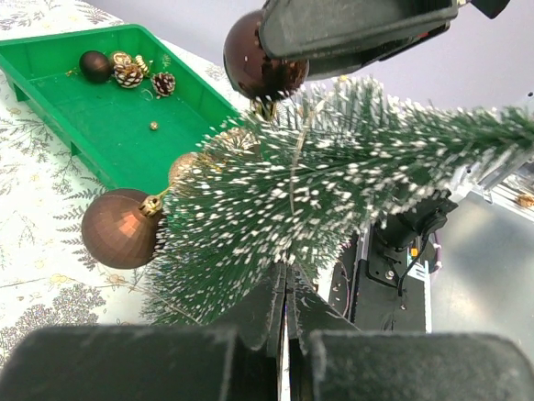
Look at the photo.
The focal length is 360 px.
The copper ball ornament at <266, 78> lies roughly 7.9 cm from the fingertips.
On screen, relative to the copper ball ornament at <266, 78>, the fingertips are lower.
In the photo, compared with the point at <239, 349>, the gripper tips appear higher.
